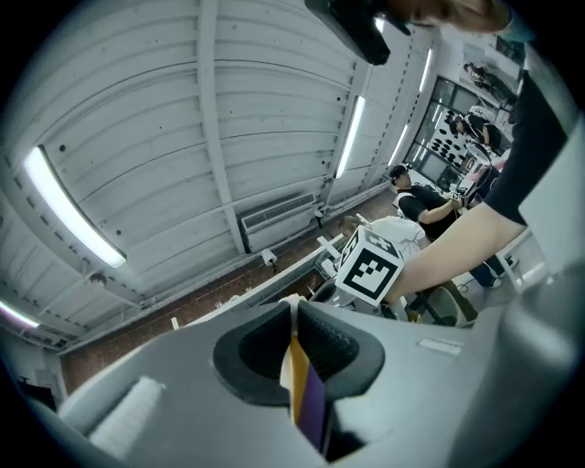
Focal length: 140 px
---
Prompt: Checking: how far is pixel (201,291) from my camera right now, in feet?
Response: approximately 5.9 ft

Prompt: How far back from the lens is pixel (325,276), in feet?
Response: approximately 6.8 ft

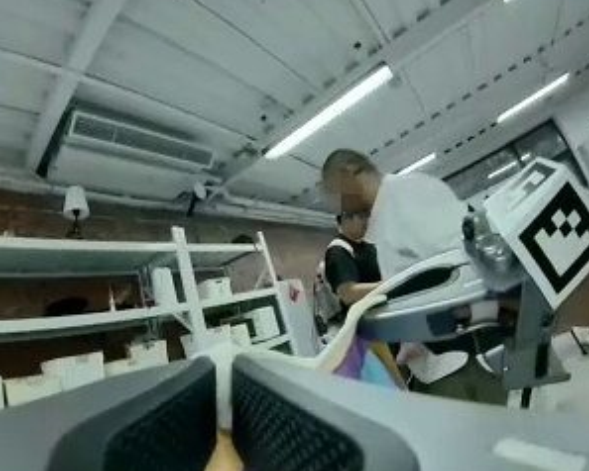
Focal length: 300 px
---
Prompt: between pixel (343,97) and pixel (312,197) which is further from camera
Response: pixel (312,197)

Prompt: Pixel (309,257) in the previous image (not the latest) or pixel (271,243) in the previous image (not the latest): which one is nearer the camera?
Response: pixel (309,257) in the previous image (not the latest)

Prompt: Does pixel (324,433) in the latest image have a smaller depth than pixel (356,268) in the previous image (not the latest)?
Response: yep

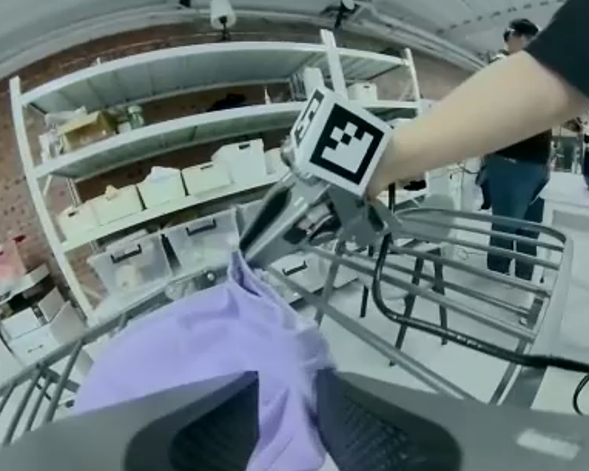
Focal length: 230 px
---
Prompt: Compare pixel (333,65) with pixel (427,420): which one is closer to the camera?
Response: pixel (427,420)

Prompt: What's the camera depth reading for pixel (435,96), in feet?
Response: approximately 10.0 ft

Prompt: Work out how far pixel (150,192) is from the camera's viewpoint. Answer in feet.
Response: approximately 3.7 ft

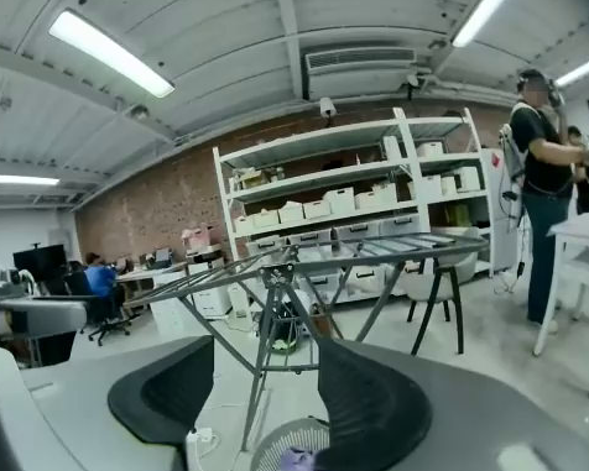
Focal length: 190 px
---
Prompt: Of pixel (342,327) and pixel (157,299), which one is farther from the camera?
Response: pixel (342,327)

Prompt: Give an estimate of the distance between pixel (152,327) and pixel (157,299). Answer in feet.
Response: approximately 7.4 ft

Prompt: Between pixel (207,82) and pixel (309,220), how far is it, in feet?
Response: approximately 6.7 ft

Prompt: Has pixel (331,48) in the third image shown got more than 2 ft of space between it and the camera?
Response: yep

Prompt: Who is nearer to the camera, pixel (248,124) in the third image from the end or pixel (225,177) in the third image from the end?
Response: pixel (248,124) in the third image from the end

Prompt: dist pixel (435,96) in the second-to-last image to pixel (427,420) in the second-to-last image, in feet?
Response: approximately 14.1 ft

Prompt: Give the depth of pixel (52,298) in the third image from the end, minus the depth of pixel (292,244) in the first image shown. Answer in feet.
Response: -3.0 ft

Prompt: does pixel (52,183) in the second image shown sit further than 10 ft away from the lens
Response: nope

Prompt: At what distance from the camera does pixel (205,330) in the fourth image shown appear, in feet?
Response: approximately 5.9 ft

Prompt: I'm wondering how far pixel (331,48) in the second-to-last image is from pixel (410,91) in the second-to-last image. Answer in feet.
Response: approximately 3.4 ft

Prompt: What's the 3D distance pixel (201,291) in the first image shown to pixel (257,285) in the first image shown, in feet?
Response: approximately 2.9 ft

